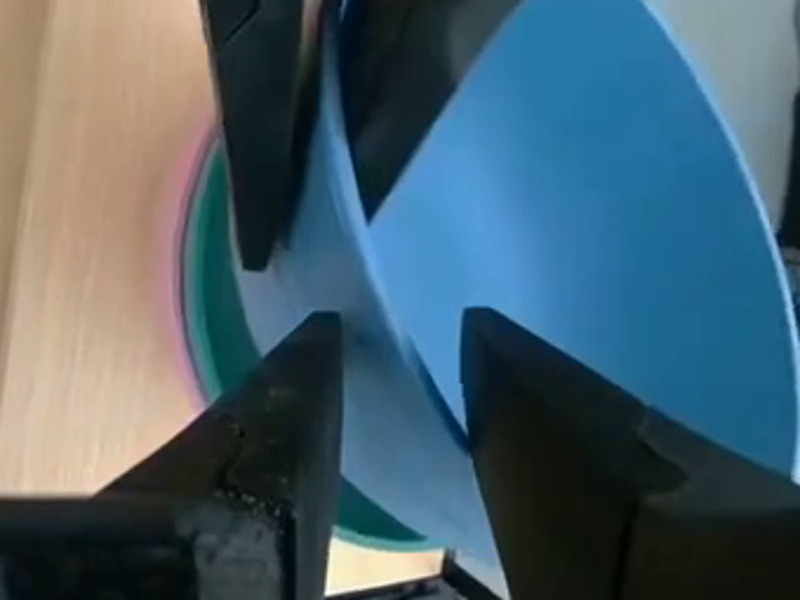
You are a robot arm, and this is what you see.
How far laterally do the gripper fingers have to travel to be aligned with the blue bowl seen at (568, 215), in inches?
Right 2.2 inches
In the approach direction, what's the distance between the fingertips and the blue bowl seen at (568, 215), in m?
0.095 meters
